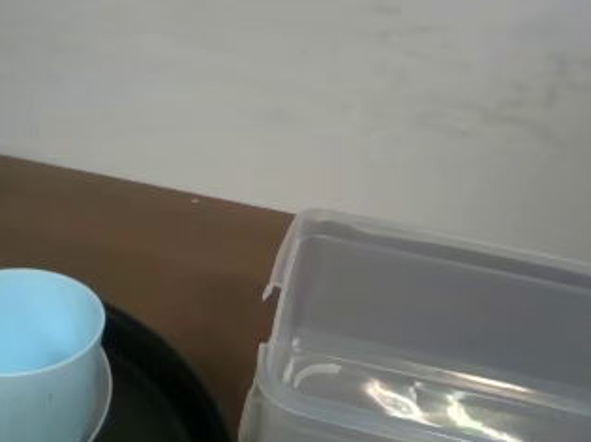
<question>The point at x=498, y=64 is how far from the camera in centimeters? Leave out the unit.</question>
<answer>57</answer>
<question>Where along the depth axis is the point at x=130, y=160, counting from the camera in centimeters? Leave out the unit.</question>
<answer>65</answer>
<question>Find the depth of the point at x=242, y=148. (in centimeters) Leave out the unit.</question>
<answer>63</answer>
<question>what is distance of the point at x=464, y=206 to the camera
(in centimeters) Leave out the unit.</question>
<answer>63</answer>
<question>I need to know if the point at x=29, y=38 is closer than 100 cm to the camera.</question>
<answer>yes</answer>
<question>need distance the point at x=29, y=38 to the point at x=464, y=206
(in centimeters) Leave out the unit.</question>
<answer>47</answer>
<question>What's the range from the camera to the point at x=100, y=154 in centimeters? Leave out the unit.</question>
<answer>65</answer>
